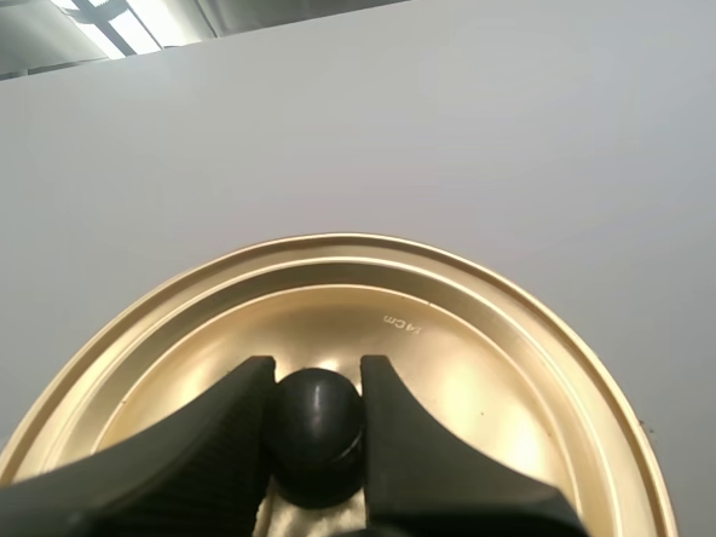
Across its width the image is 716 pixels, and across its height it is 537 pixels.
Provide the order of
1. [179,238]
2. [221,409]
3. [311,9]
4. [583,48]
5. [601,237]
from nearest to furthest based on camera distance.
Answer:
[221,409] < [601,237] < [179,238] < [583,48] < [311,9]

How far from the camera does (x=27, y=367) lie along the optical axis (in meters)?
0.246

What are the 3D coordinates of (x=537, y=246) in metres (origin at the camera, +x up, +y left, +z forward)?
(0.012, -0.095, 0.245)

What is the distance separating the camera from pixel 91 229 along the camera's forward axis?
0.292m

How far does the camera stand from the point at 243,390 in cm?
10.3

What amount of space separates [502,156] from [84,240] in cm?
25.9

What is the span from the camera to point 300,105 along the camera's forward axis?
0.329 meters

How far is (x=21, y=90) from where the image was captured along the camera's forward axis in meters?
0.374

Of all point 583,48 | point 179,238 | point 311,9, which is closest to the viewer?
point 179,238

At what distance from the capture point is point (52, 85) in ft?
1.226

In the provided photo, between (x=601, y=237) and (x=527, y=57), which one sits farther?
(x=527, y=57)

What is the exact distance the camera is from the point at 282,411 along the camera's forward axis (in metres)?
0.109

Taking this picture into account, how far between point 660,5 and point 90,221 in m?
0.436

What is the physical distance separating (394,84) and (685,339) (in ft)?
0.774

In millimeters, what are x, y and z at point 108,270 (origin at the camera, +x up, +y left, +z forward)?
(-1, 143, 273)

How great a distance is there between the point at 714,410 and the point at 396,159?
0.205m

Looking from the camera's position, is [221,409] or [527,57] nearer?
[221,409]

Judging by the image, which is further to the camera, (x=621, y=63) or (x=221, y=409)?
(x=621, y=63)

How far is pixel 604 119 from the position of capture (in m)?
0.288

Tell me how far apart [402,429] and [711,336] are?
200 millimetres

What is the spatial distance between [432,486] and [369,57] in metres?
0.340

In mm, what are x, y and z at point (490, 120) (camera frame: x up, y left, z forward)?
(96, -86, 299)

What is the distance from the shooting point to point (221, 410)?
0.092 m
